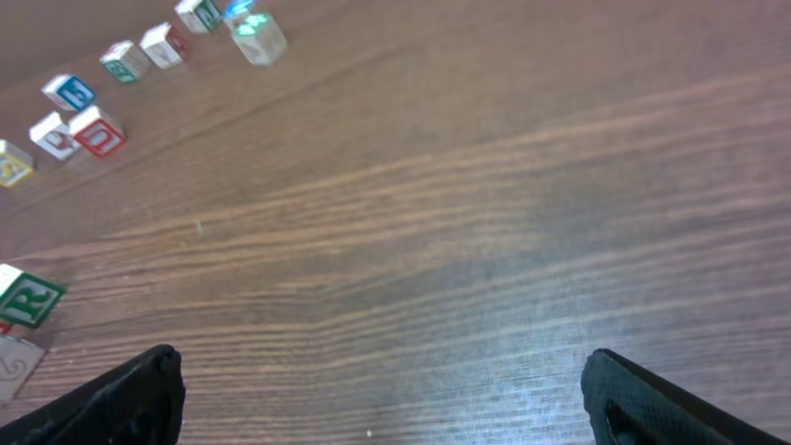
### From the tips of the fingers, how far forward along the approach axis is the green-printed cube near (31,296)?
5.6 inches

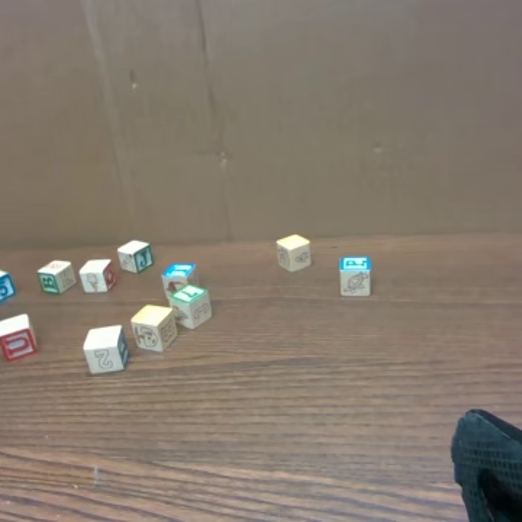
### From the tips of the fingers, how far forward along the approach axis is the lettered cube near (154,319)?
11.8 inches

